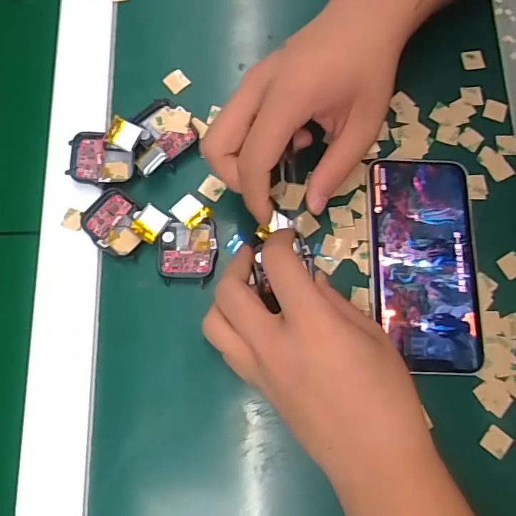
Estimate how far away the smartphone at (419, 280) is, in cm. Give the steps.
Edges: (414, 160), (431, 372)
Physical span across the view ≈ 14.5 cm
Span in the image = √((431 - 414)² + (372 - 160)²) = 213 px
Focal length ≈ 460 px
Depth = focal length · physical span / span in the image = 460 · 14.5 / 213 = 31.3 cm
